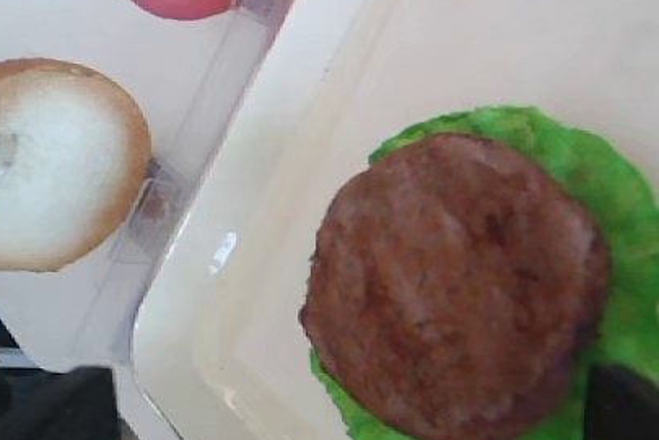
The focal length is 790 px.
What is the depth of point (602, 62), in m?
0.25
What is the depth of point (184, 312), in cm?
33.9
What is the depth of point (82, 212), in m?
0.35
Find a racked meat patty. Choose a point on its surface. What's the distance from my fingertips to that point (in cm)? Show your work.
Where the fingertips would meet: at (348, 415), depth ~ 12.2 cm
Racked meat patty: at (446, 299), depth ~ 21.9 cm
Ahead = object depth - fingertip depth = 21.9 - 12.2 = 9.7 cm
Right of the fingertips ~ 2.7 cm
Down from the fingertips ~ -1.2 cm
Total distance = sqrt(ahead**2 + right**2 + down**2) = sqrt(9.7**2 + 2.7**2 + (-1.2)**2) = 10.1 cm
